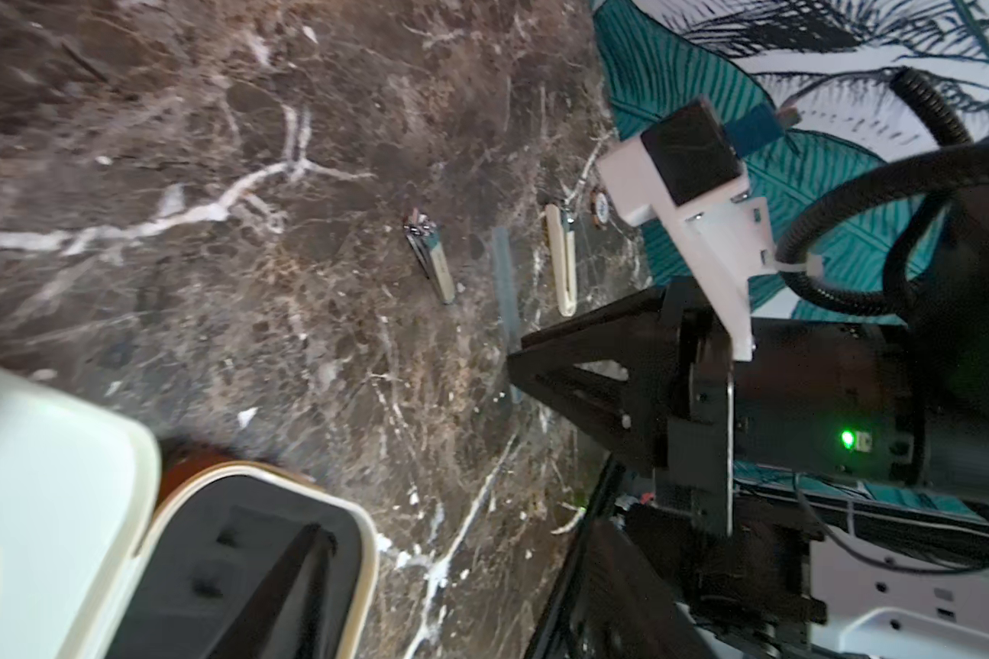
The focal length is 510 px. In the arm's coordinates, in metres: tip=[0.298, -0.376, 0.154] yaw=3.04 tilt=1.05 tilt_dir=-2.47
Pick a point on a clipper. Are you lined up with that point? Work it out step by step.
Clipper: at (433, 263)
Where the gripper would land if lowered straight down: (148, 460)
Error right in the image ≈ 0.136 m
Error up in the image ≈ 0.082 m
Image right, in the arm's axes = (cos(yaw), sin(yaw)) = (cos(3.04), sin(3.04)) = (-0.995, 0.101)
Image up, in the arm's axes = (-sin(yaw), cos(yaw)) = (-0.101, -0.995)
Move = error right × image right + error up × image up = 0.136 × (-0.995, 0.101) + 0.082 × (-0.101, -0.995) = (-0.144, -0.068) m
Target = tip + move = (0.298, -0.376) + (-0.144, -0.068) = (0.154, -0.444) m
Distance to move = √((-0.144)² + (-0.068)²) = 0.159 m
Lined up (within 0.02 m)? 0.159 ≥ 0.02, so no
